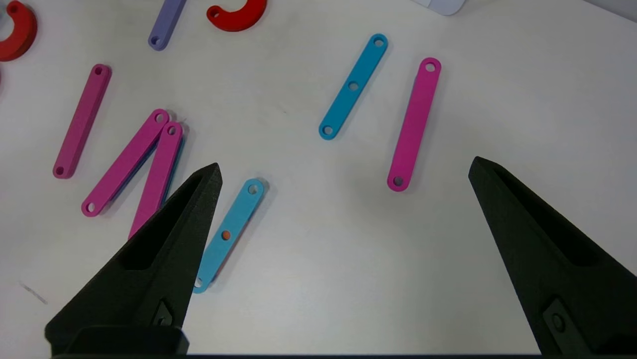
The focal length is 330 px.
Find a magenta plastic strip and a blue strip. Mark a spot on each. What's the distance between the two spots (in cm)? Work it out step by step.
Magenta plastic strip: pixel (122, 168), depth ≈ 32.3 cm
Blue strip: pixel (372, 54), depth ≈ 31.9 cm
Difference in the image plane ≈ 27.4 cm
Depth difference = 32.3 - 31.9 = 0.4 cm
Distance = sqrt(difference in the image plane^2 + depth difference^2) = sqrt(27.4^2 + 0.4^2) = 27.4 cm
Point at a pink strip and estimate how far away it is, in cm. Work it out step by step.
Position in the image: (408, 146)
Edges: (395, 191), (432, 58)
Apparent size = sqrt((432 - 395)^2 + (191 - 58)^2) = 138 px
True size ≈ 13.3 cm
Depth = focal length * true size / apparent size = 330 * 13.3 / 138 = 31.8 cm
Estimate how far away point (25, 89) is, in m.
0.359
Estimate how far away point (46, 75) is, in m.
0.358
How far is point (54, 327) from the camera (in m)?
0.068
